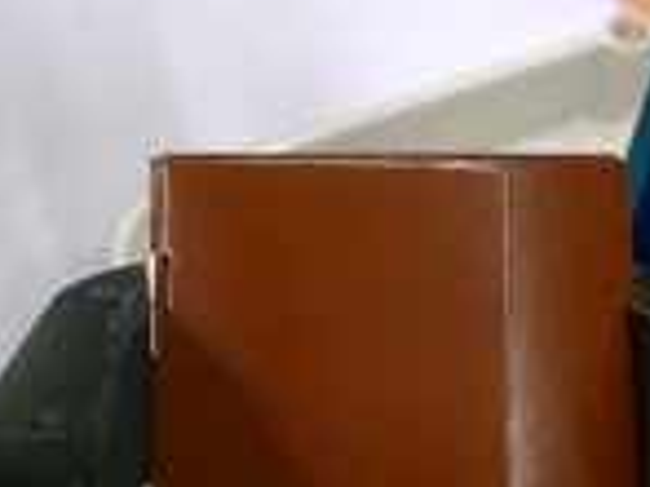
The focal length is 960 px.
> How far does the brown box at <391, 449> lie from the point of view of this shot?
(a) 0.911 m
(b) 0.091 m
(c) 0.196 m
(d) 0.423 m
b
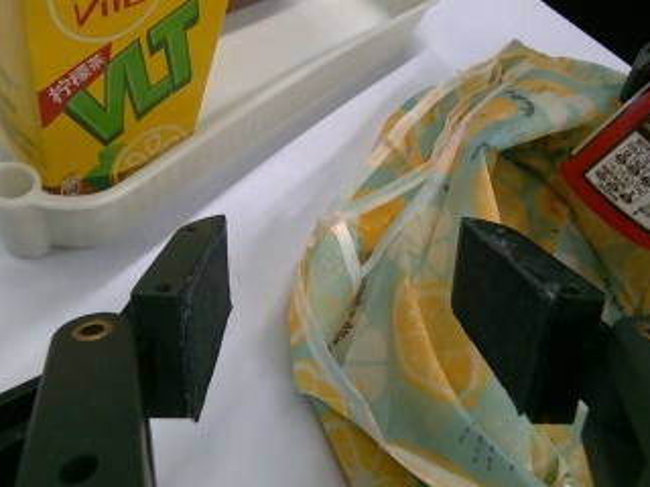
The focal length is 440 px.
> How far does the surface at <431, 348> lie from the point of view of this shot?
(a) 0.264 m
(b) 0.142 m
b
